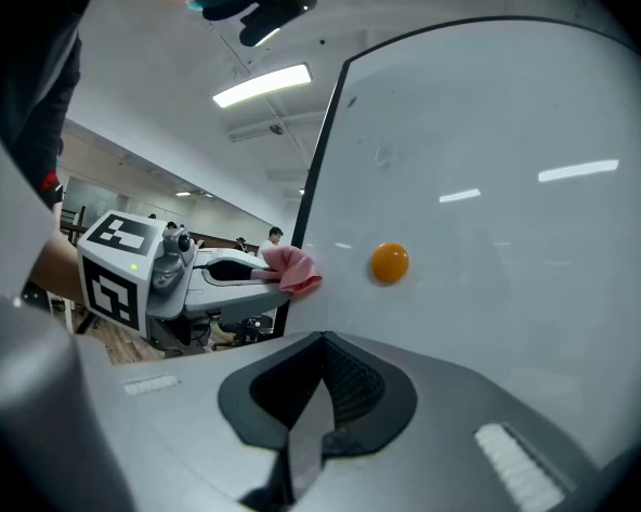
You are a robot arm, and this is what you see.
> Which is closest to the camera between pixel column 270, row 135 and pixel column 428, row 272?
Of pixel column 270, row 135 and pixel column 428, row 272, the lower depth value goes to pixel column 428, row 272.
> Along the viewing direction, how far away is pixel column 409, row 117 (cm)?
Seen from the camera, pixel column 409, row 117 lies at a depth of 13.8 cm.
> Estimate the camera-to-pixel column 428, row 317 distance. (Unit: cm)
The camera sees pixel column 428, row 317 at a depth of 11.3 cm.
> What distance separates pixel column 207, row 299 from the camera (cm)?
From the viewpoint of this photo, pixel column 207, row 299 is 11.2 cm away.
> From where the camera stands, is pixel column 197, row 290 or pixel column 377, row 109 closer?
Of pixel column 197, row 290 and pixel column 377, row 109, the shallower in depth is pixel column 197, row 290.
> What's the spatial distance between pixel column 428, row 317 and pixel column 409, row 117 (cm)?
Going straight from pixel column 428, row 317 to pixel column 409, row 117 covers 21.4 cm.
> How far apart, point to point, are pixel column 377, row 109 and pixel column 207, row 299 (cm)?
Going straight from pixel column 377, row 109 to pixel column 207, row 299 covers 29.2 cm.
